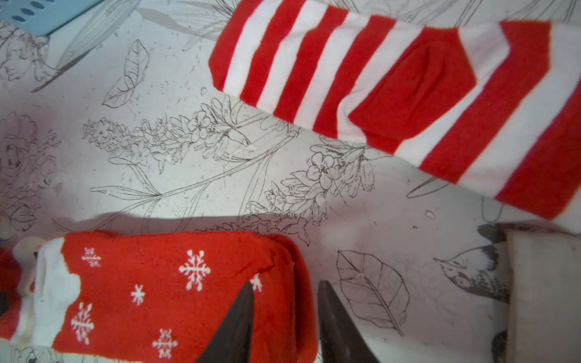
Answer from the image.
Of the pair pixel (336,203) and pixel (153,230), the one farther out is pixel (153,230).
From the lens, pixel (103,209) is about 18.1 cm away.
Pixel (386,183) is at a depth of 11.9 cm.
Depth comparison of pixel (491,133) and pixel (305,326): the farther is pixel (305,326).
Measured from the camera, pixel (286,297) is 11.1 cm away.
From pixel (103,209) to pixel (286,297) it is 17.9 cm.
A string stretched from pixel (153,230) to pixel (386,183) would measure 17.5 cm.
